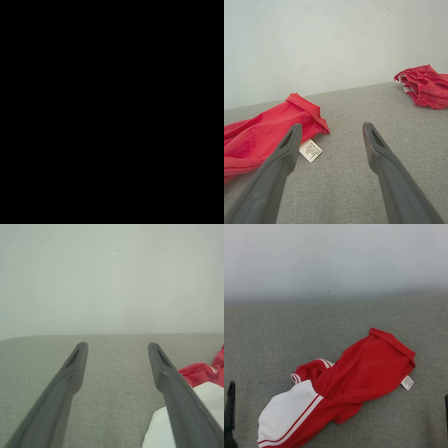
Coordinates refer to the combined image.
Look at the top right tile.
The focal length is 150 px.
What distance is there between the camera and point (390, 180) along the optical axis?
6.7 cm

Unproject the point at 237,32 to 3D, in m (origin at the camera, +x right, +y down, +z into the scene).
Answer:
(-0.356, -0.287, 0.561)

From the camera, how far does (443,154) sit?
8.01 inches

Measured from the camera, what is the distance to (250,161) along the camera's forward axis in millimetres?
201

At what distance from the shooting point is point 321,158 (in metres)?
0.228

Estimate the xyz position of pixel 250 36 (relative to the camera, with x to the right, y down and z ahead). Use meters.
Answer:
(-0.312, -0.273, 0.568)

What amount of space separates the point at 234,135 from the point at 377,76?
0.540m

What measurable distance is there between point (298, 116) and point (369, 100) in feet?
0.615

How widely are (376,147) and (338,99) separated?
12.54 inches

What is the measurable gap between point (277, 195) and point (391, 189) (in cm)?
5.1

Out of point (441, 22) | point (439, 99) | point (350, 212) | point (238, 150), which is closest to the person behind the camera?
point (350, 212)

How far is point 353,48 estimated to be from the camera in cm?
58.4

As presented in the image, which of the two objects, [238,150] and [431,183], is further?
[238,150]

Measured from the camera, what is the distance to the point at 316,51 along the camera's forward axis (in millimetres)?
590

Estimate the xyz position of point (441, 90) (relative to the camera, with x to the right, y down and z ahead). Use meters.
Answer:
(0.195, -0.039, 0.280)

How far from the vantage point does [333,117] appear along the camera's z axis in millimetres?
318

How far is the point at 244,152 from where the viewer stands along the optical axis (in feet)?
0.715

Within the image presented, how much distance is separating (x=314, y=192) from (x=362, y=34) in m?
0.551

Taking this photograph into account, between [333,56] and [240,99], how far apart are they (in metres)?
0.446

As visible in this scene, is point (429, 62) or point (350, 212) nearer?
point (350, 212)

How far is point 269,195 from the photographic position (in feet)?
0.195

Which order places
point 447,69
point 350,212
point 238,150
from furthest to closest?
point 447,69
point 238,150
point 350,212

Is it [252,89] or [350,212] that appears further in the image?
[252,89]
